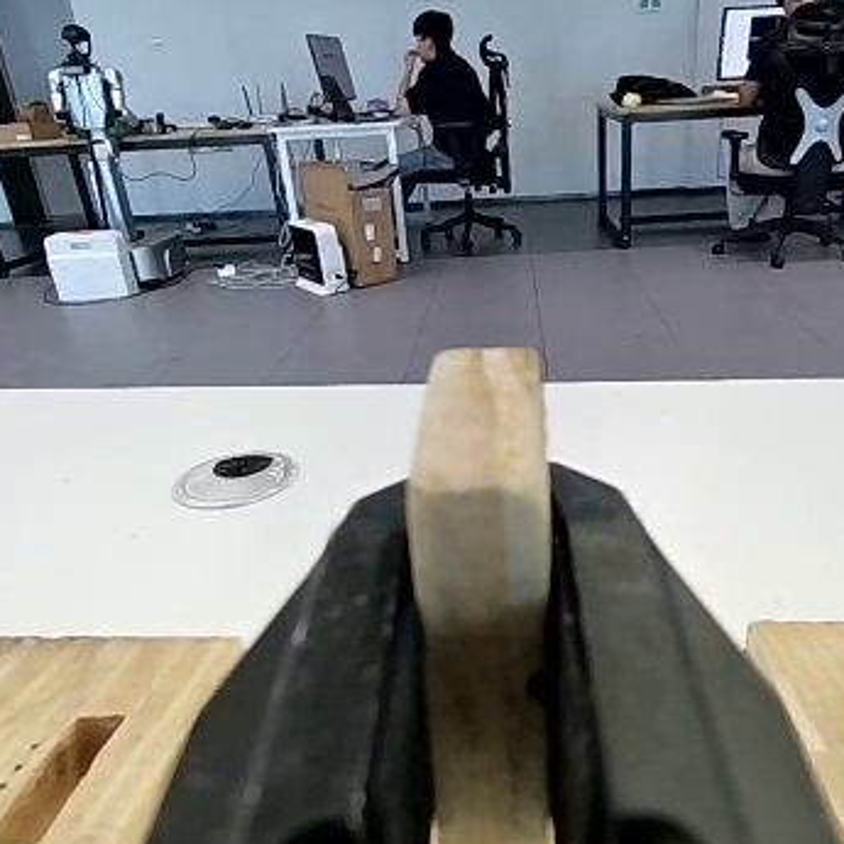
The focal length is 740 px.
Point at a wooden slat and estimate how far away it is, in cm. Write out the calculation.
Position in the image: (483, 492)
Edge pixels: (423, 642), (541, 640)
Size in the image = sqrt((541 - 423)**2 + (642 - 640)**2) = 118 px
Real size ~ 1.1 cm
Distance = focal length * real size / size in the image = 740 * 1.1 / 118 = 6.9 cm
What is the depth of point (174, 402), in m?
0.436
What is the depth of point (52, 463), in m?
0.387
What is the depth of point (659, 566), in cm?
7.0
